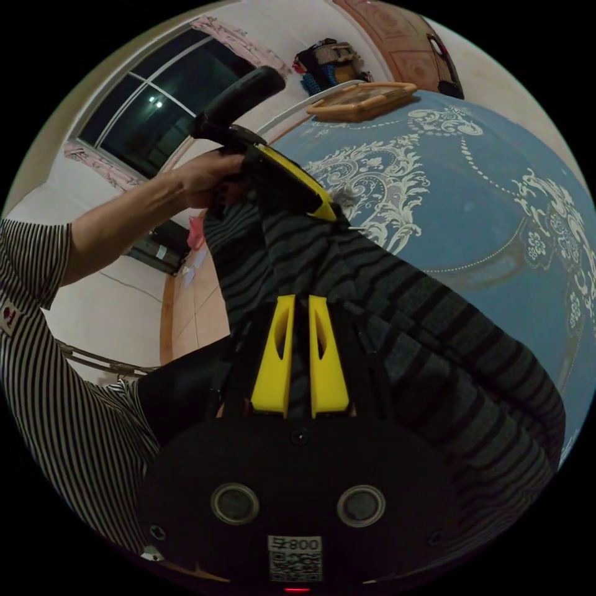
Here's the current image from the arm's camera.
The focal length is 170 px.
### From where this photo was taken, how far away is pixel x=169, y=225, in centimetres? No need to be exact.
207 centimetres

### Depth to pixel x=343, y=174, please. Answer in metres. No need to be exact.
0.32 metres

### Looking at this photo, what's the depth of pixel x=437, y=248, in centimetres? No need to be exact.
18 centimetres

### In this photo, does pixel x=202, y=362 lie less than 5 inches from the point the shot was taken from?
no

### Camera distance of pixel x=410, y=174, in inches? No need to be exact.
9 inches

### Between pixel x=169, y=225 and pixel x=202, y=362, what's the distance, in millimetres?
2878 millimetres

